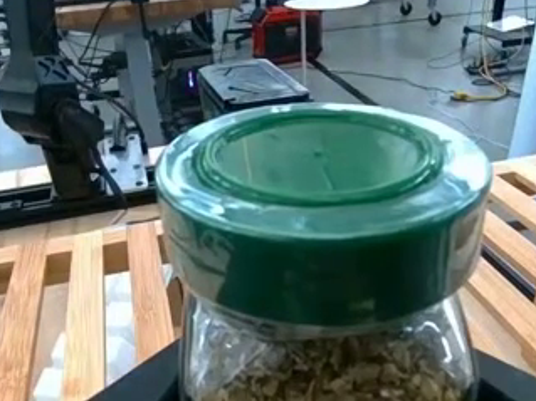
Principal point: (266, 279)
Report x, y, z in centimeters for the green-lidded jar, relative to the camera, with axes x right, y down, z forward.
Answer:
(0.8, 1.1, 7.5)
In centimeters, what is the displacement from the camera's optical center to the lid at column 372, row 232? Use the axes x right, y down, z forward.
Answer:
(1.2, -0.5, 6.2)
